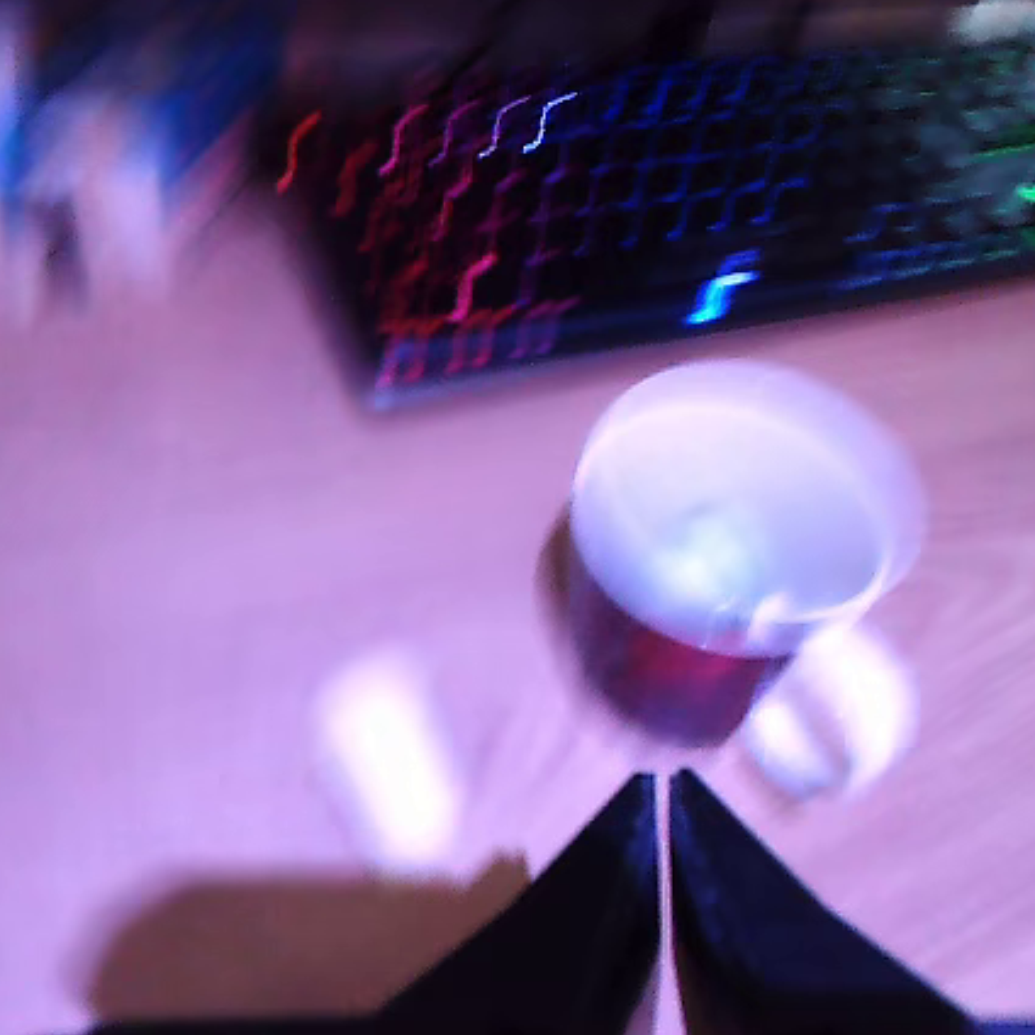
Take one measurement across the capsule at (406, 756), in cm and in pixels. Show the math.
Real size ≈ 3.0 cm
Edge pixels: (332, 784), (449, 741)
Size in pixels = sqrt((449 - 332)^2 + (784 - 741)^2) = 125 px
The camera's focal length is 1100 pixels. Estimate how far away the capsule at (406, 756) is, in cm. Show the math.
Depth = focal length * real size / size in pixels = 1100 * 3.0 / 125 = 26.4 cm
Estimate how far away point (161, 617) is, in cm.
28.9
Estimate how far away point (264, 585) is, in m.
0.301
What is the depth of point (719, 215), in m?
0.378
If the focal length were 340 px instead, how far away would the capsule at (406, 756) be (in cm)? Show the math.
Depth = focal length * real size / size in pixels = 340 * 3.0 / 125 = 8.2 cm
